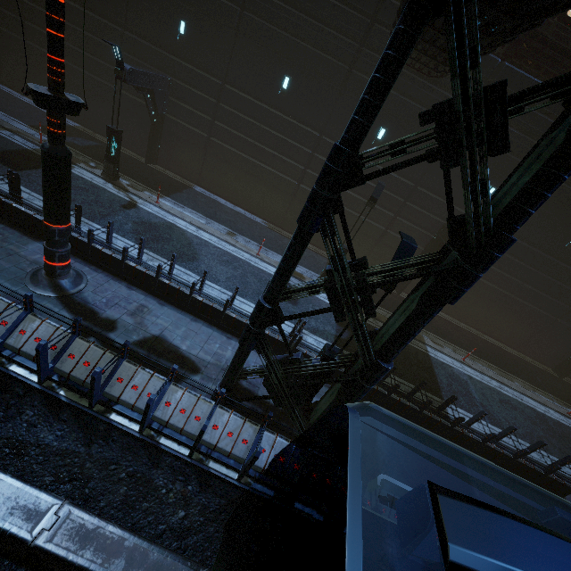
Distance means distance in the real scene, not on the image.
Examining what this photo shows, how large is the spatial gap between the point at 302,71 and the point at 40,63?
15.8 meters

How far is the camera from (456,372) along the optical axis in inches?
544

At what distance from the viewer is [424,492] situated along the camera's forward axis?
10.7ft

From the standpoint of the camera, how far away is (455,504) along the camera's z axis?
233 cm

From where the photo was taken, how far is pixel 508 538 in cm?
220

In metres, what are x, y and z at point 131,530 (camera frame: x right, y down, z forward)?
(-3.11, 4.96, 5.78)

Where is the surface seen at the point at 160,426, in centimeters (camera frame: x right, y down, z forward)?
(-280, 314, 638)

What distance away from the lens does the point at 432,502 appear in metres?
2.37

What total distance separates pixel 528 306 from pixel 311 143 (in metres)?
16.5

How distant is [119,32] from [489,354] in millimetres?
27616

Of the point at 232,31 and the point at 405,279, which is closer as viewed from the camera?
the point at 405,279

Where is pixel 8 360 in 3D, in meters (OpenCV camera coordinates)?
(-6.08, 1.66, 6.27)

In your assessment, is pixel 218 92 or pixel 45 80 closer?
pixel 218 92

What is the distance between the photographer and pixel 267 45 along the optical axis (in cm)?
1429

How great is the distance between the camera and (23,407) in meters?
6.16

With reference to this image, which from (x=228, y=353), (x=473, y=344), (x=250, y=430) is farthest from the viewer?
(x=473, y=344)

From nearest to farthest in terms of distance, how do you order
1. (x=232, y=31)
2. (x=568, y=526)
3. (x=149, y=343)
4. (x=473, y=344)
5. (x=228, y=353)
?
(x=568, y=526) < (x=149, y=343) < (x=228, y=353) < (x=232, y=31) < (x=473, y=344)

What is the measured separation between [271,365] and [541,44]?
18219 mm

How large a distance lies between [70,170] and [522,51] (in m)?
18.5

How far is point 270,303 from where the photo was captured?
5.56 m

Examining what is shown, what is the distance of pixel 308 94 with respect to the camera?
15055 millimetres

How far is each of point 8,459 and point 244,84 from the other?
58.0ft

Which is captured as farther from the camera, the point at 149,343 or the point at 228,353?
the point at 228,353
